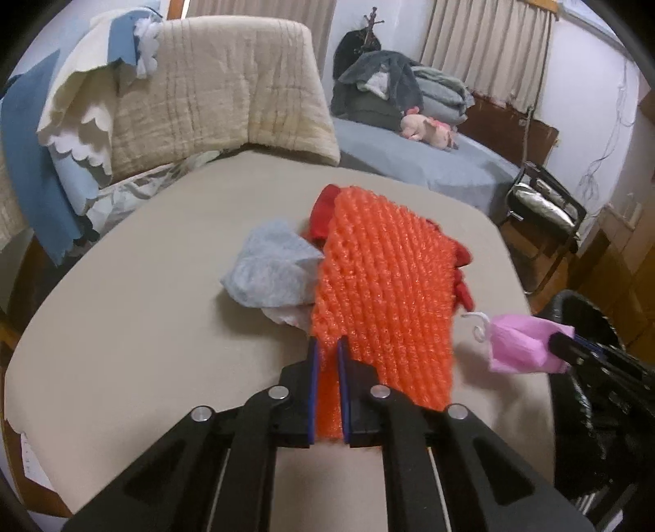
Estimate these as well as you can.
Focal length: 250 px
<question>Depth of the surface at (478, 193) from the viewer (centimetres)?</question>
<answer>92.4 centimetres</answer>
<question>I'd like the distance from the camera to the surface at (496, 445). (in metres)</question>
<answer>0.046 metres</answer>
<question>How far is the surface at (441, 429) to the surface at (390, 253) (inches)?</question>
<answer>3.7 inches</answer>
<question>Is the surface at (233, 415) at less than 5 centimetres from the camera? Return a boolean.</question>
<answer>False</answer>
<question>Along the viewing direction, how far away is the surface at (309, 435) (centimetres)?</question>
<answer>6.3 centimetres</answer>
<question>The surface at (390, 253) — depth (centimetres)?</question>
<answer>13.5 centimetres</answer>
